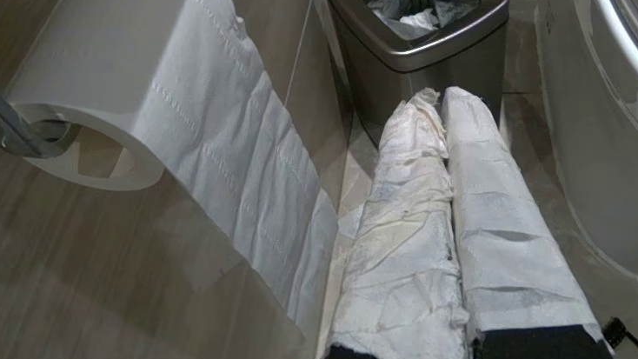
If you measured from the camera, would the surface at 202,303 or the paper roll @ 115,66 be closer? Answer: the paper roll @ 115,66
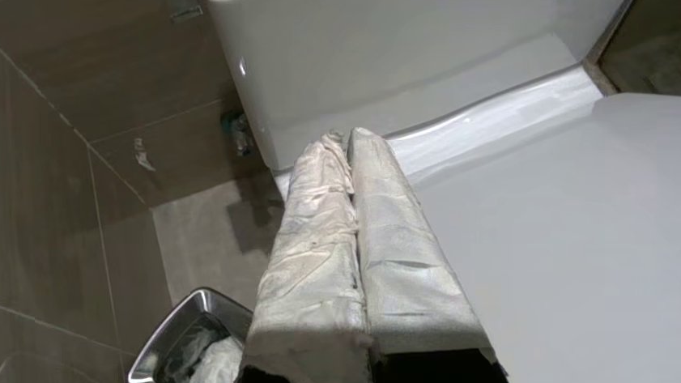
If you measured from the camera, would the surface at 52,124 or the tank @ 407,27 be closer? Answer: the tank @ 407,27
